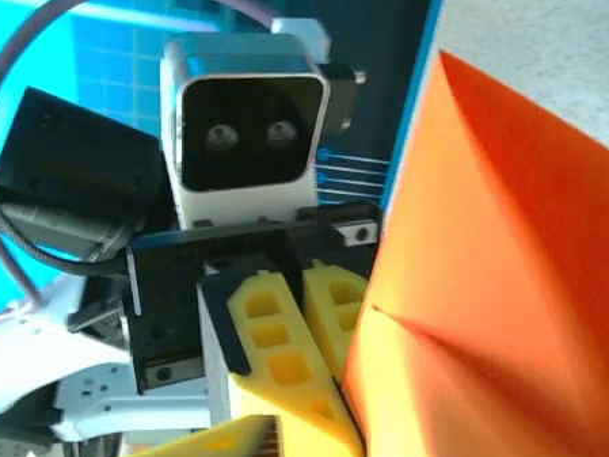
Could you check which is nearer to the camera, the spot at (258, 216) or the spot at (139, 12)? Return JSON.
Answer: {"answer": "spot at (258, 216)"}
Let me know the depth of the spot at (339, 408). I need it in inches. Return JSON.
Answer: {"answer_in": 5.1}
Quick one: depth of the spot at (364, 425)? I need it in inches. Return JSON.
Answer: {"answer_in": 4.9}
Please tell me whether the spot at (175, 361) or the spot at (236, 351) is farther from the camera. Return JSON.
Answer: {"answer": "spot at (175, 361)"}
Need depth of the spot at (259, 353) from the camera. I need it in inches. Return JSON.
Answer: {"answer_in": 5.6}
